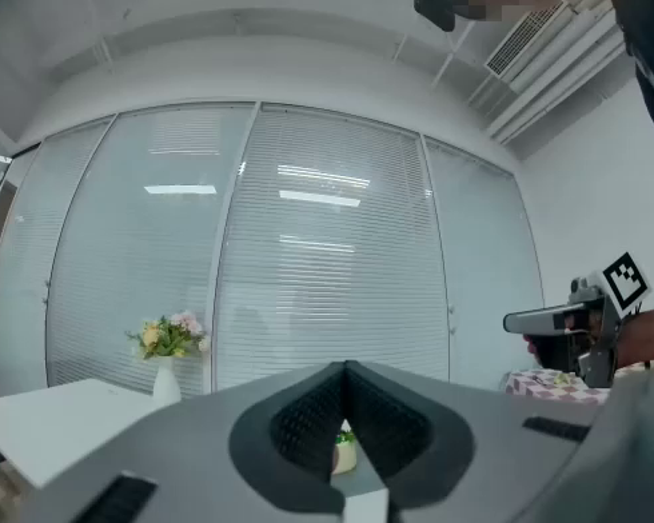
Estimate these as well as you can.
If I'm looking through this camera, how far away is the pot @ 345,450, in centimetres? Answer in JSON.
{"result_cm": 31.2}
Estimate the distance between the camera and the point at 166,176. Measure in centimetres. Answer in JSON.
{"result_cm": 74.7}
Which sits closer to the camera, the point at 359,183 or the point at 228,192, in this frame? Answer in JSON.
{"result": "point at 228,192"}
Estimate depth: the point at 445,190. Measure in centimetres. Answer in JSON.
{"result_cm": 101.7}
how far is the pot @ 345,450 from the point at 194,371 in real life
Measure in centimetres. Answer in JSON.
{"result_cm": 58.9}
Do you think the point at 429,119 or the point at 194,371 is closer to the camera? Answer in JSON.
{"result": "point at 194,371"}
